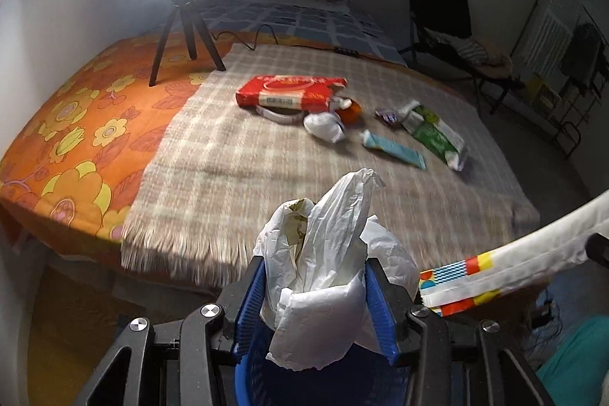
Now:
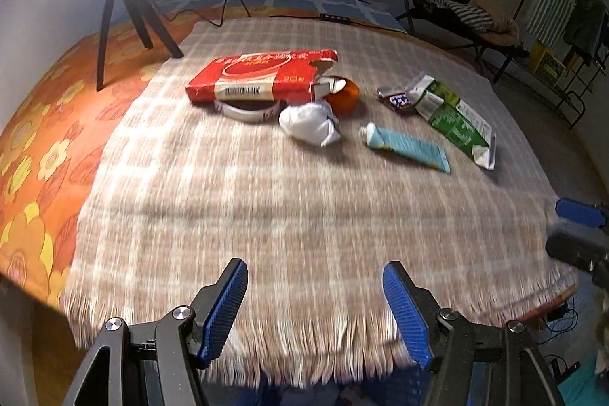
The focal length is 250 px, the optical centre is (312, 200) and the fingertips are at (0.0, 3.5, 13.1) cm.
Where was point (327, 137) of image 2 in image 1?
[337, 136]
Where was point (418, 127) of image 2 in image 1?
[403, 138]
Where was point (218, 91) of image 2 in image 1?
[262, 99]
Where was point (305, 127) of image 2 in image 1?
[322, 128]
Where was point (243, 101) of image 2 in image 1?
[277, 108]
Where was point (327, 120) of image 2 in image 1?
[337, 125]
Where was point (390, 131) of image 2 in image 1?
[381, 138]
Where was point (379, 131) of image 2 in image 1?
[373, 136]
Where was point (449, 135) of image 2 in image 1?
[428, 144]
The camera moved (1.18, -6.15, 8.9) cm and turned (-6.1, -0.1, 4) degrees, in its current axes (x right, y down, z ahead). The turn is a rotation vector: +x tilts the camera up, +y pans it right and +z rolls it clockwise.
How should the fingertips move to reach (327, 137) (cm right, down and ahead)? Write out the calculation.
Match in image 1: (337, 136)
Lens distortion: small
Corrected for the turn = (337, 136) rotated by (6.1, 0.1, -4) degrees = (333, 105)
Disparity in y = 105 − 137 = -32 px
Pixels from centre = 105 − 200 = -95 px
Depth = (focal length × move down − pixels from centre × move ahead) ÷ disparity = (250 × (-6.15) − (-95) × 8.9) ÷ (-32) = (-1537.5 − (-845.5)) ÷ (-32) = -692 ÷ (-32) = 21.6 cm
Right of the camera = (x − centre x) × depth ÷ focal length = (327 − 312) × 21.6 ÷ 250 = 1.3 cm
Down from the camera = (y − centre y) × depth ÷ focal length = (137 − 200) × 21.6 ÷ 250 = -5.4 cm
From the fingertips = (right, down, depth) − fingertips = (1.3, -5.4, 21.6) − (0.0, 3.5, 13.1) = (1.3, -8.9, 8.5) cm
If I closed now, would that point be between the fingertips? no
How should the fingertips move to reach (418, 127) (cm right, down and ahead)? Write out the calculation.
Match in image 1: (403, 138)
Lens distortion: significant, but it mostly cancels in the depth
Corrected for the turn = (403, 138) rotated by (6.1, 0.1, -4) degrees = (401, 102)
Disparity in y = 102 − 127 = -25 px
Pixels from centre = 102 − 200 = -98 px
Depth = (focal length × move down − pixels from centre × move ahead) ÷ disparity = (250 × (-6.15) − (-98) × 8.9) ÷ (-25) = (-1537.5 − (-872.2)) ÷ (-25) = -665.3 ÷ (-25) = 26.6 cm
Right of the camera ≈ 12.5 cm
Down from the camera ≈ -8.6 cm
From the fingertips = (right, down, depth) − fingertips = (12.5, -8.6, 26.6) − (0.0, 3.5, 13.1) = (12.5, -12.1, 13.5) cm
If I closed now, would that point be between the fingertips? no
